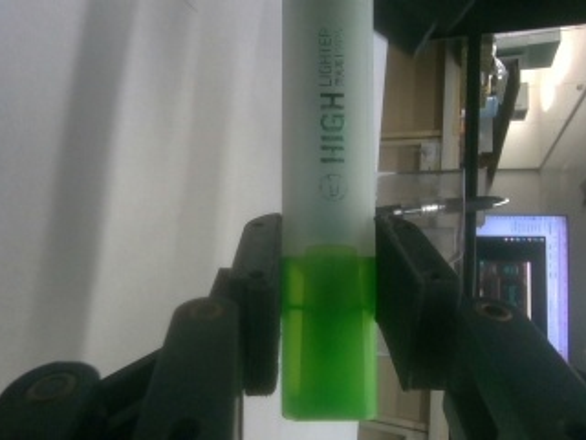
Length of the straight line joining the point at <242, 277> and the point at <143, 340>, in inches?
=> 3.0
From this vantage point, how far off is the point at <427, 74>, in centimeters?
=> 168.7
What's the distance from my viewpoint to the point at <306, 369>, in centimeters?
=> 8.3
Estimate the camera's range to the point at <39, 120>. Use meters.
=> 0.098
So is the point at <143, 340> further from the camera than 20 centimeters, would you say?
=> No
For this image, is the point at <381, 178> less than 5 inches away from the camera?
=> No
